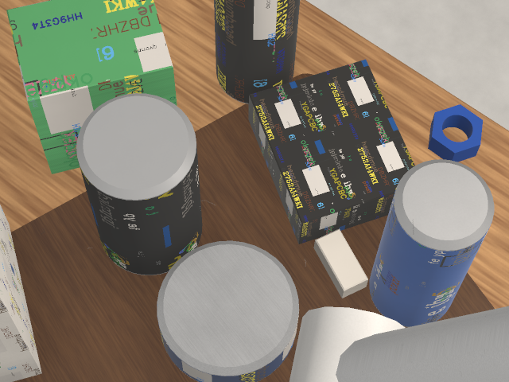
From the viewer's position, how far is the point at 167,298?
68.2cm

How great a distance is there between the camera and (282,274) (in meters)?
0.690

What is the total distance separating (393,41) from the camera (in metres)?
1.913

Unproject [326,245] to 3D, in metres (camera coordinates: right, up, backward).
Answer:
(0.045, -0.034, -0.720)

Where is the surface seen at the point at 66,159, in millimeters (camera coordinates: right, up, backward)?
(-122, 20, -742)

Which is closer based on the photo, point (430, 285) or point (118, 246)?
point (430, 285)

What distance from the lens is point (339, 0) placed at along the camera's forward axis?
194.6 centimetres

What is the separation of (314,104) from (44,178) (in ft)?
0.603

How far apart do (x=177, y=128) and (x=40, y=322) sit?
167mm

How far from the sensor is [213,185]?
0.753 m

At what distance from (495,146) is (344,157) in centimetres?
11.4

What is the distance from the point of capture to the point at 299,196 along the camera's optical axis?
2.335ft

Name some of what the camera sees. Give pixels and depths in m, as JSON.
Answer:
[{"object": "nut", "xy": [458, 121], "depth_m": 0.766}, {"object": "block", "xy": [340, 263], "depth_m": 0.715}]

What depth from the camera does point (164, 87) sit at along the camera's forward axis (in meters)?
0.696

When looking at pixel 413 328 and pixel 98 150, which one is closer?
pixel 413 328

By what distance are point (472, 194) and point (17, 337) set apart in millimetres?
259

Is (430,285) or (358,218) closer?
(430,285)

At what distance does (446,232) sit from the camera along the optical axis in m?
0.595
